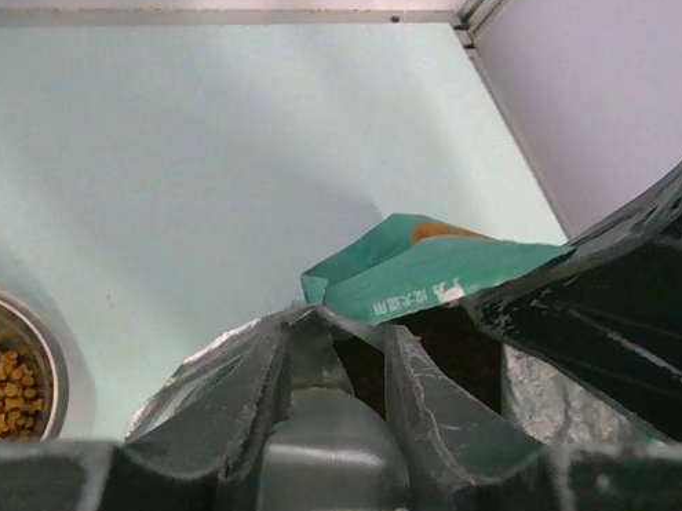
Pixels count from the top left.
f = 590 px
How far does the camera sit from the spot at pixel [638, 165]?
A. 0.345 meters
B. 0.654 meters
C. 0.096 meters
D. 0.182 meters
B

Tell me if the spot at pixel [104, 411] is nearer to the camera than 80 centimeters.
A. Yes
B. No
A

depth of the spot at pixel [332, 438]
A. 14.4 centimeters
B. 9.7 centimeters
B

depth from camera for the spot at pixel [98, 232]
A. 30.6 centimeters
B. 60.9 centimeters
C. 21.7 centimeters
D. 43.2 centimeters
D

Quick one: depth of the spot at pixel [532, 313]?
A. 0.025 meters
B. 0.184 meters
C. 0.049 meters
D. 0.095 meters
B

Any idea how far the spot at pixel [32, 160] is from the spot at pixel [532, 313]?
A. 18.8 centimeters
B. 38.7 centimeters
B

